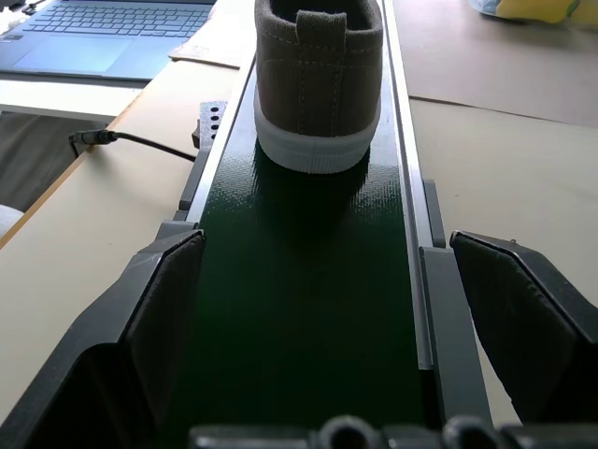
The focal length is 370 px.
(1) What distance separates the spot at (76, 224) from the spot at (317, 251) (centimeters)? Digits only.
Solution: 15.6
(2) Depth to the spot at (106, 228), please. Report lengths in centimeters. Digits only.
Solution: 21.0
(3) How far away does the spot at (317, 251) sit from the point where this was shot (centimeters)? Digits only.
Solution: 13.8
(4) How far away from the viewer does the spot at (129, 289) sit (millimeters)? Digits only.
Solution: 68
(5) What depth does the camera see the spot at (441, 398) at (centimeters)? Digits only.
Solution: 10.1
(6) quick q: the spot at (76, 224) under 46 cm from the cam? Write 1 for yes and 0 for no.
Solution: 1
